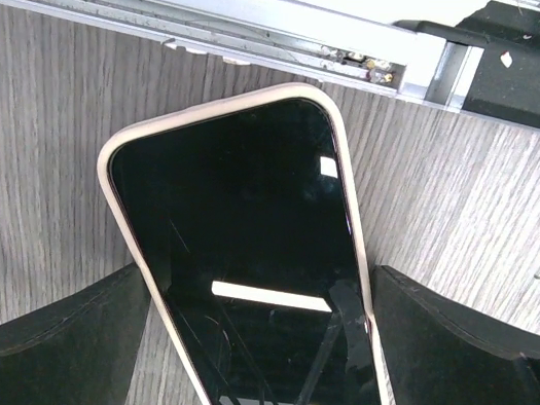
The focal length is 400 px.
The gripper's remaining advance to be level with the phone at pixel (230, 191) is 0.8 centimetres.
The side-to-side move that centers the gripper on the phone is 0.8 centimetres left.
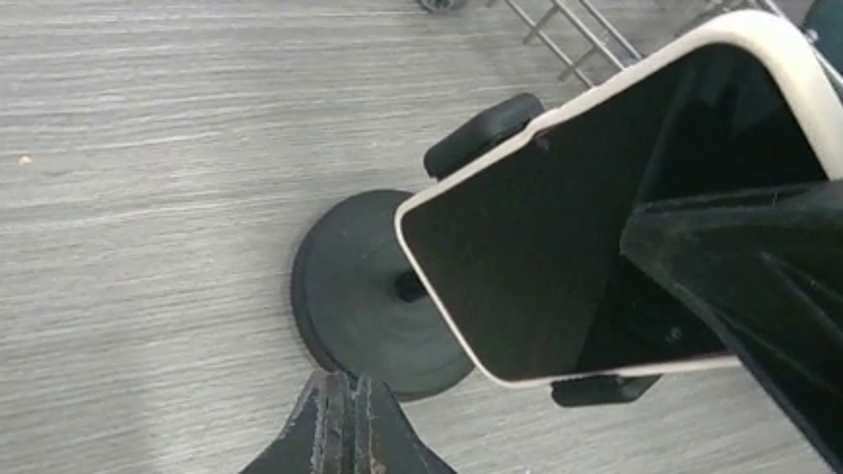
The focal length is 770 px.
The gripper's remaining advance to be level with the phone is 4.1 centimetres.
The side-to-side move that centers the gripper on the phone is 7.5 centimetres right.
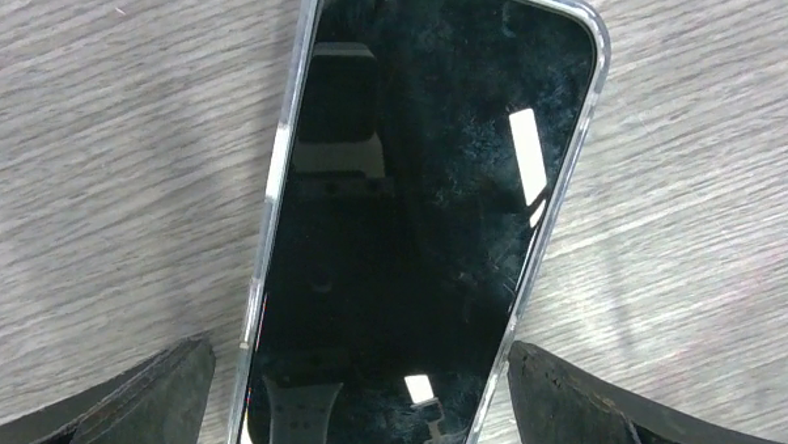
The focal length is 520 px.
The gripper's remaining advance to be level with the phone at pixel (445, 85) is 3.4 centimetres.
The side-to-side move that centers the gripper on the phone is 2.2 centimetres right.
